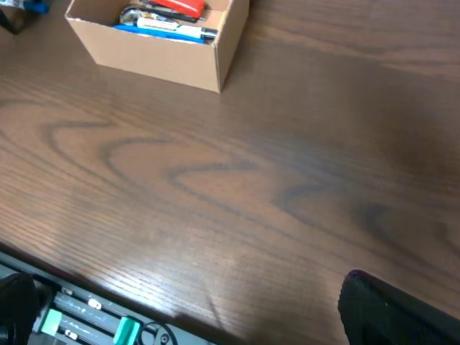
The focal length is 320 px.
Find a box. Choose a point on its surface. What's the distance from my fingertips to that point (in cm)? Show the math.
Where the fingertips would meet: pixel (184, 296), depth: about 9.5 cm
Box: pixel (189, 64), depth: about 38.9 cm
Forward = object depth - fingertip depth = 38.9 - 9.5 = 29.4 cm
Right of the fingertips: about 0.5 cm
Down from the fingertips: about -17.2 cm
Total distance = sqrt(forward^2 + right^2 + down^2) = sqrt(29.4^2 + 0.5^2 + (-17.2)^2) = 34.1 cm
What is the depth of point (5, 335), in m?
0.085
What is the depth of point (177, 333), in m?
0.340
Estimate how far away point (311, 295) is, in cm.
35.1
